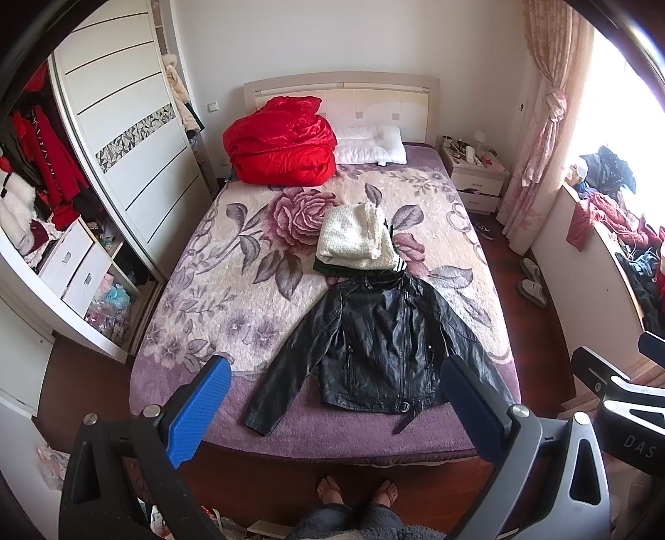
* **nightstand position in the image:** (478, 174)
* **white pillow visible:** true
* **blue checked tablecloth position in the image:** not visible
* **the black leather jacket at pixel (383, 348) camera range:** 1.0 metres
* **the surface at (182, 87)/the surface at (200, 196) closer to camera:** the surface at (182, 87)
* **depth of the bed at pixel (216, 266):** 1.3 metres
